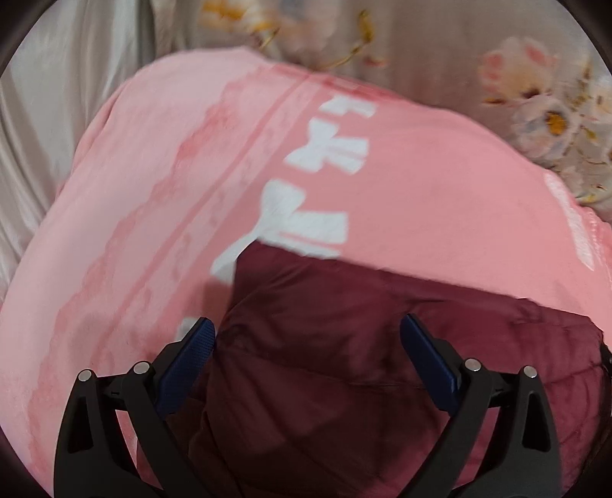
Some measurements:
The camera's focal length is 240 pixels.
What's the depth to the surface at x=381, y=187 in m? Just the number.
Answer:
0.245
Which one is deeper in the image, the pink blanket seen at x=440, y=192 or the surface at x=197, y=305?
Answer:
pink blanket seen at x=440, y=192
